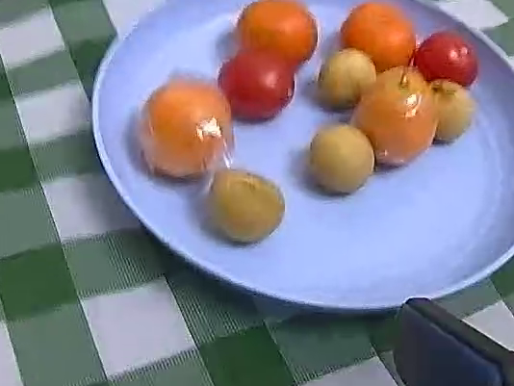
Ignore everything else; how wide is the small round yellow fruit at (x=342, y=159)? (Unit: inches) 1.1 inches.
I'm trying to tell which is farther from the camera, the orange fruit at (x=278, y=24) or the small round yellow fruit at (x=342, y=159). The orange fruit.
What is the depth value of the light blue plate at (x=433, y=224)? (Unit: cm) 27.8 centimeters.
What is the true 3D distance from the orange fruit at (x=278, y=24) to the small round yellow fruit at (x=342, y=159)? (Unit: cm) 7.9 centimeters.
